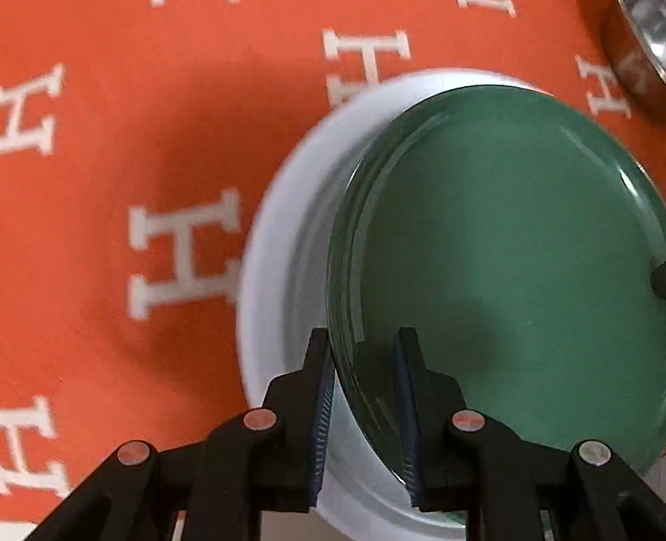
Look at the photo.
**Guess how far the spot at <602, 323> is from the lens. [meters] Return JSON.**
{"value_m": 0.147}

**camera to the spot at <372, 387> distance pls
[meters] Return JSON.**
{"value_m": 0.120}

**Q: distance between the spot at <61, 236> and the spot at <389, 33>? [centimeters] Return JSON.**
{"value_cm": 18.0}

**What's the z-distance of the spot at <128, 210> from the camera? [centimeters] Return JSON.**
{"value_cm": 14.8}

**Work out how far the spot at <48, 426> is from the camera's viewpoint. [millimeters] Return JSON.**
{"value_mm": 130}

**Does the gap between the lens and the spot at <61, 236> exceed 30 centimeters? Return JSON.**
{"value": false}

